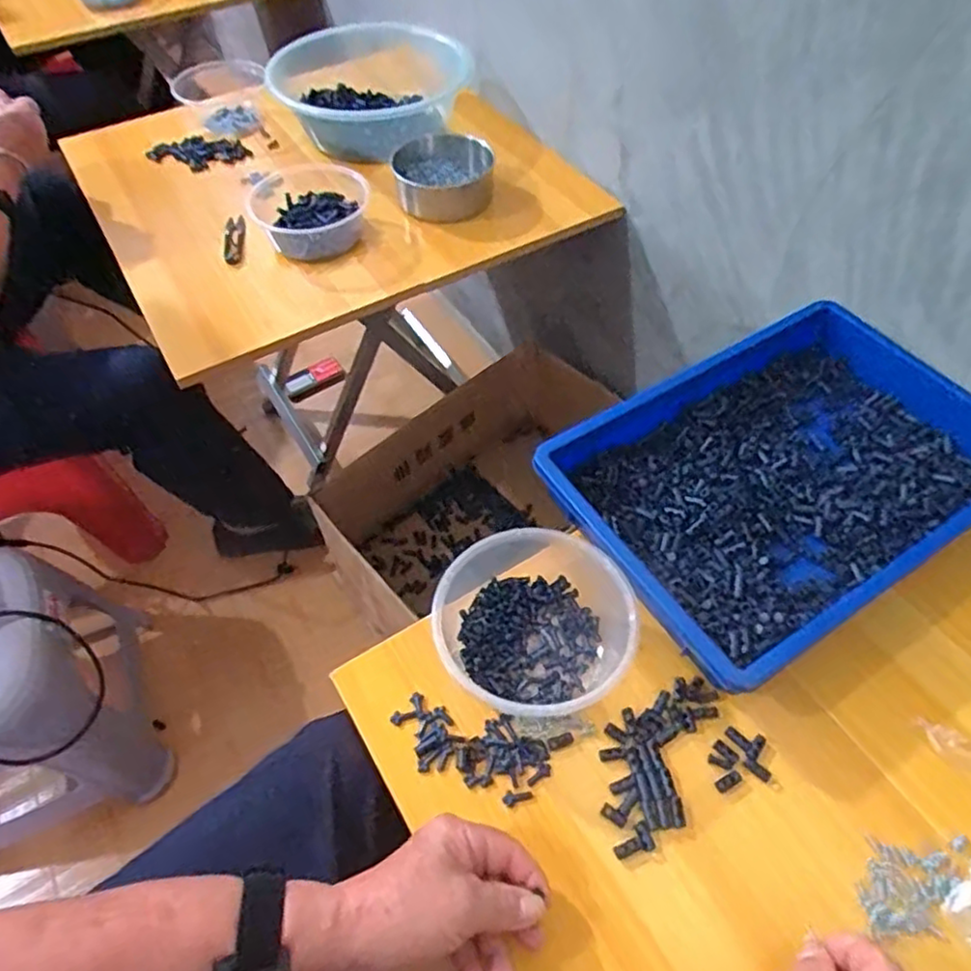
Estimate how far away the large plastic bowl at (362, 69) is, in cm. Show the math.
Opposite edges: (264, 78), (472, 78)
True span ≈ 31.8 cm
Span in pixels = 472 - 264 = 208 px
Focal length ≈ 680 px
Depth = focal length · true span / span in pixels = 680 · 31.8 / 208 = 104.0 cm
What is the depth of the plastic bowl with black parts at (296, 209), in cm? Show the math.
Opposite edges: (247, 203), (367, 203)
True span ≈ 15.7 cm
Span in pixels = 367 - 247 = 120 px
Depth = focal length · true span / span in pixels = 680 · 15.7 / 120 = 89.0 cm
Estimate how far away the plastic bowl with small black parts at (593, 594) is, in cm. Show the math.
Opposite edges: (430, 622), (639, 622)
True span ≈ 15.8 cm
Span in pixels = 639 - 430 = 209 px
Depth = focal length · true span / span in pixels = 680 · 15.8 / 209 = 51.4 cm
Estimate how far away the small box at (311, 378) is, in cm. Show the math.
Opposite edges: (286, 393), (341, 366)
True span ≈ 12.6 cm
Span in pixels = √((341 - 286)² + (393 - 366)²) = 61 px
Depth = focal length · true span / span in pixels = 680 · 12.6 / 61 = 140.5 cm
